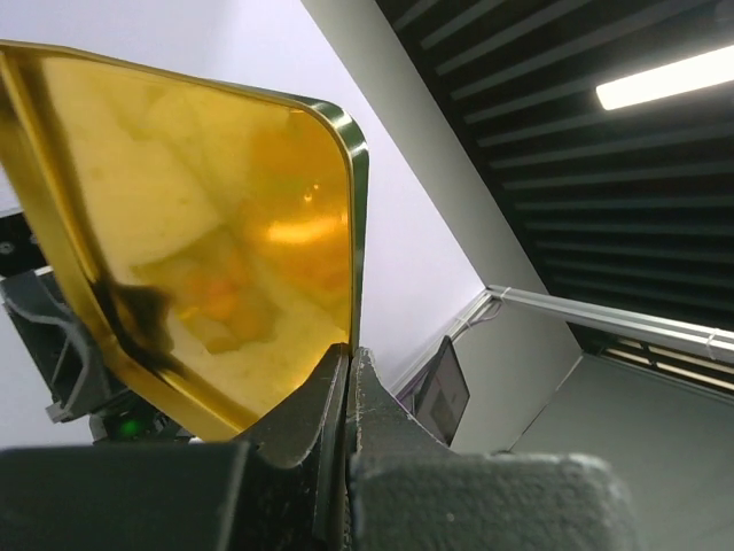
- how far point 212,76 from point 699,131
[centimetres]
- 162 cm
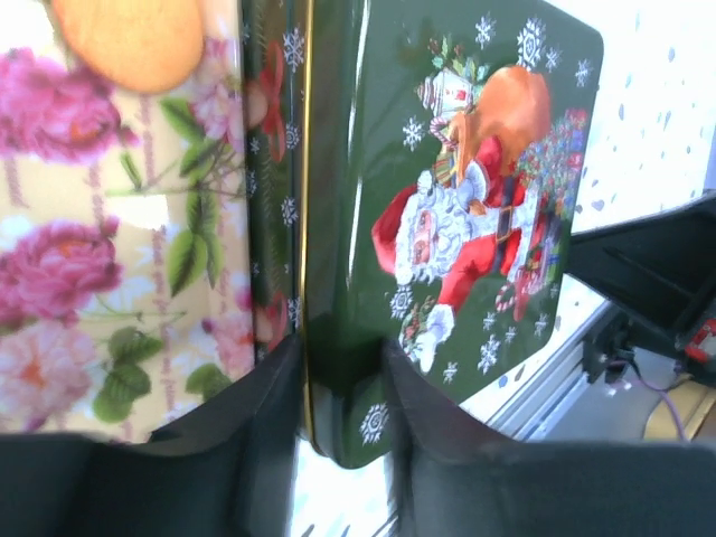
- how far point 206,102 from point 420,76
[centimetres]
- 8 cm
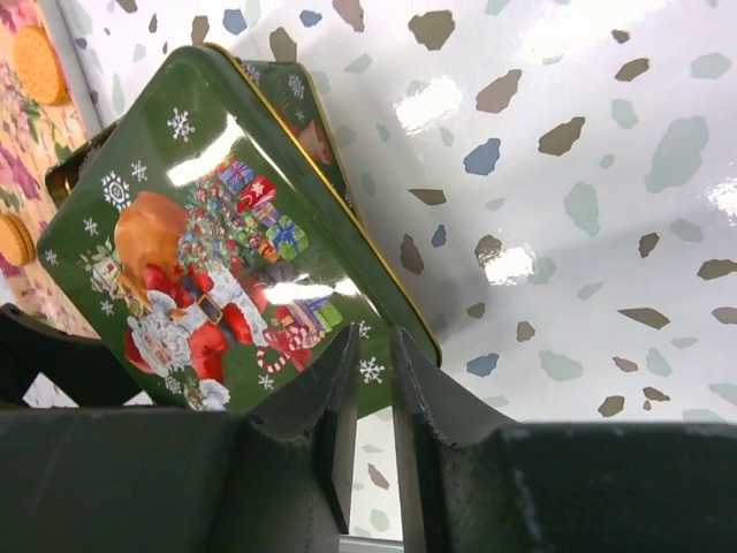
- how far point 623,80 from point 296,319
[centimetres]
- 16 cm
